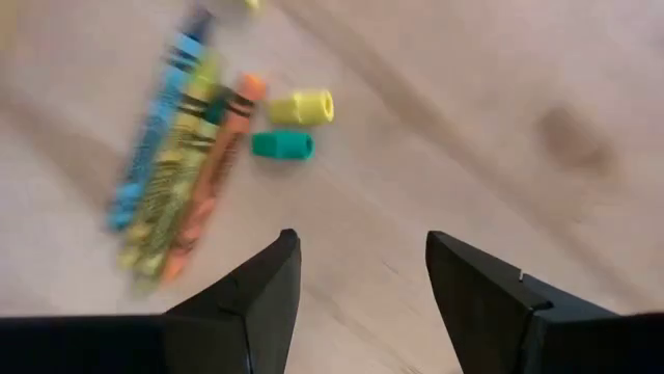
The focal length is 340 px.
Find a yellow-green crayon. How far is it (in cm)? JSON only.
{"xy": [197, 97], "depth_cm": 12.8}
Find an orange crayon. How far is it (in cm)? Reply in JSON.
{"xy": [215, 169], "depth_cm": 13.5}
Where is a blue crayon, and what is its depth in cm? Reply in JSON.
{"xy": [185, 53], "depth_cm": 12.5}
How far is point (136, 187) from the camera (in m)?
0.137
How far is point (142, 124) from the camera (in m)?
0.132
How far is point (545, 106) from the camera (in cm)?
12.6
